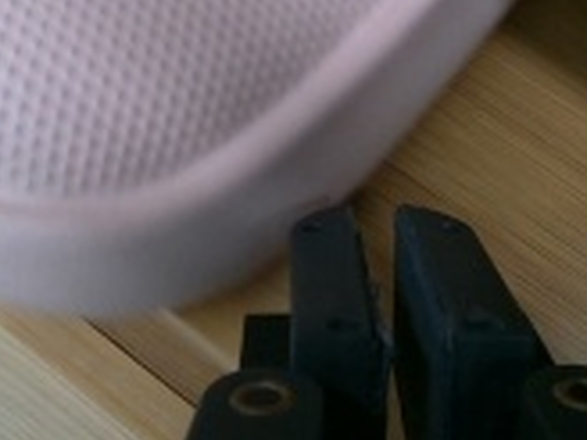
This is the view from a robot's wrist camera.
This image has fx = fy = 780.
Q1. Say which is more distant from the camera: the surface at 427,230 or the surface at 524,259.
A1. The surface at 524,259.

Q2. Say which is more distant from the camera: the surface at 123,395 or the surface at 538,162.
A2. The surface at 123,395.

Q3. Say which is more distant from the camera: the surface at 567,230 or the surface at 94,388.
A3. The surface at 94,388.

